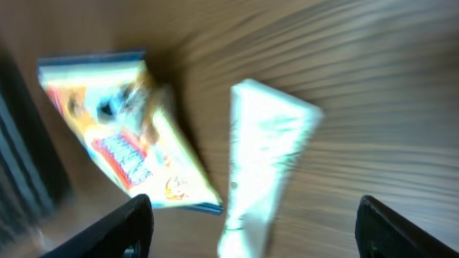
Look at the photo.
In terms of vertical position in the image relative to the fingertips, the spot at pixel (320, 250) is further down.
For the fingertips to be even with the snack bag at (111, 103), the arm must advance 0.175 m.
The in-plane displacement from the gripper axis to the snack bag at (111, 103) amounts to 0.132 m left and 0.042 m down.
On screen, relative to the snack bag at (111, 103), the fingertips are lower.
